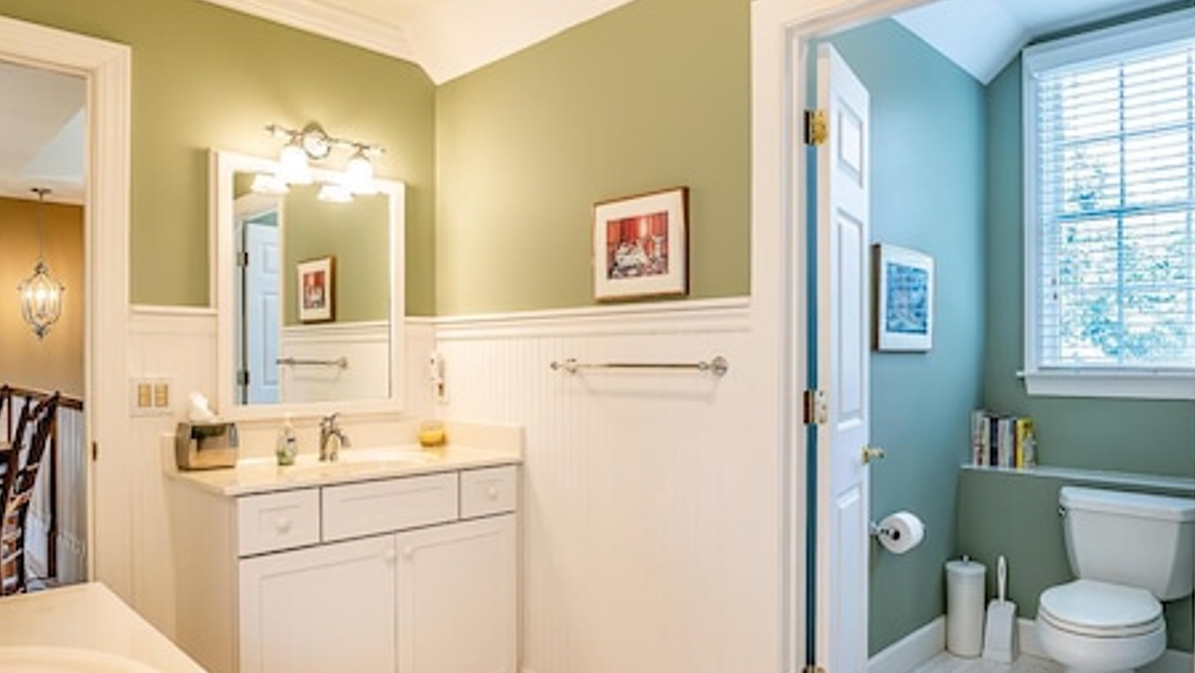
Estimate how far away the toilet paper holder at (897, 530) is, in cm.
284.6
